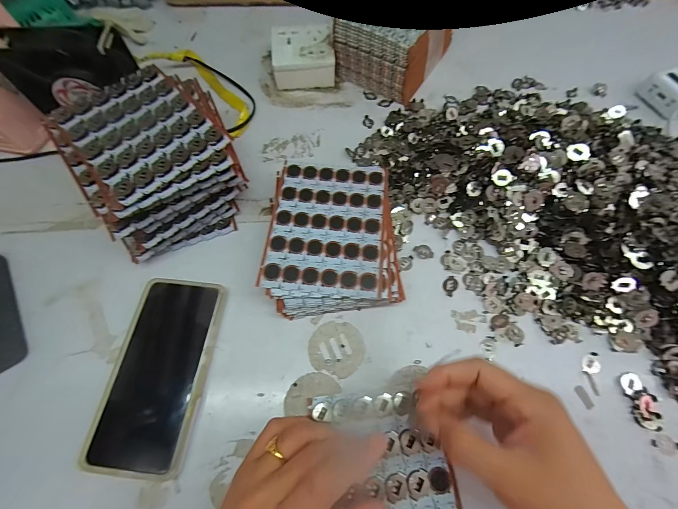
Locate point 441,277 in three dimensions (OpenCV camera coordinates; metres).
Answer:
(0.111, 0.025, 0.330)

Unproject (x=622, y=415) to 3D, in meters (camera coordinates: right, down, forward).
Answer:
(0.253, 0.144, 0.273)

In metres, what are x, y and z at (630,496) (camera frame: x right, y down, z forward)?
(0.239, 0.198, 0.250)

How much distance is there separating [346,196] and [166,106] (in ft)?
0.667

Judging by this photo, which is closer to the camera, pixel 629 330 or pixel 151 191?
pixel 151 191

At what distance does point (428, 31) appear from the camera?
403 mm

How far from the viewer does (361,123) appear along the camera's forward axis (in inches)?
16.92

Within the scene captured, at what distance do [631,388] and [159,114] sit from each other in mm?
518

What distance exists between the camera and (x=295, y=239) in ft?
1.004

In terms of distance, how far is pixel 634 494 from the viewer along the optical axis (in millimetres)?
250

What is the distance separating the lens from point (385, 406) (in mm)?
272

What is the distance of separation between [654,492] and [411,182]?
34.8 cm

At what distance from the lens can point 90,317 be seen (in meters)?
0.311

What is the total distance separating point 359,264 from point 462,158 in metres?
0.176

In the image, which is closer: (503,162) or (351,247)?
(351,247)

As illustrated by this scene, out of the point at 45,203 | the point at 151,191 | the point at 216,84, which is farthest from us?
the point at 216,84

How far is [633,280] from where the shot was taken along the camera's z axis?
0.294 meters

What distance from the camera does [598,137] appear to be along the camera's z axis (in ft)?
1.129

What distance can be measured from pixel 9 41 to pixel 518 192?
0.565m

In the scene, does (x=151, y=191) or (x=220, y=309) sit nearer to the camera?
(x=151, y=191)

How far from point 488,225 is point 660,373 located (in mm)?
203

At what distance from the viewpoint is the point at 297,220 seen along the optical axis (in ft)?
1.036

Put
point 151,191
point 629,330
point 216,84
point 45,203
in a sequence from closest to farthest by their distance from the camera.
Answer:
point 151,191 → point 629,330 → point 45,203 → point 216,84
